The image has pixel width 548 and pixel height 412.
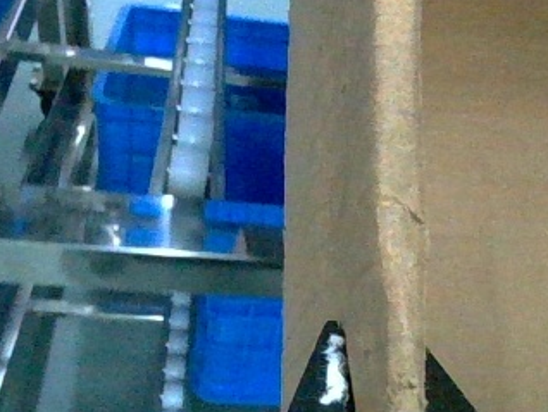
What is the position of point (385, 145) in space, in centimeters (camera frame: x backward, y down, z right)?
(-7.4, -0.7, 1.2)

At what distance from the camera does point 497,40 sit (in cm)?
29.8

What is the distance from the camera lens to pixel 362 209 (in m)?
0.081

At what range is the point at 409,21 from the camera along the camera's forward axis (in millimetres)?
77

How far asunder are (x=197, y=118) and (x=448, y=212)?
9.48 inches

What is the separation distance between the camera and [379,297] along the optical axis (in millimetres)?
75

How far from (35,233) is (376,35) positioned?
1.016ft

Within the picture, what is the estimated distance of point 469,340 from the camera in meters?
0.256

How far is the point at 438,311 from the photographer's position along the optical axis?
26.1 centimetres

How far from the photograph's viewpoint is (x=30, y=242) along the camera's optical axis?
0.352 metres

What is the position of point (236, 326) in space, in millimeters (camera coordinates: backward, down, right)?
(-689, 118, -36)

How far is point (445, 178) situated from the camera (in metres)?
0.276

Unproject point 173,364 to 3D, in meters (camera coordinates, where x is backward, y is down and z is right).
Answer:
(-0.797, 0.179, -0.113)

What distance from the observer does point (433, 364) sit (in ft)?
0.258

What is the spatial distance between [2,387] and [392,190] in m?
0.772

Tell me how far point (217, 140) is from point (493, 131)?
0.766ft

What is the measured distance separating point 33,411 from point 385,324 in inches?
39.06

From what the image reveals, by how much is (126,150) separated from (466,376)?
2.449ft
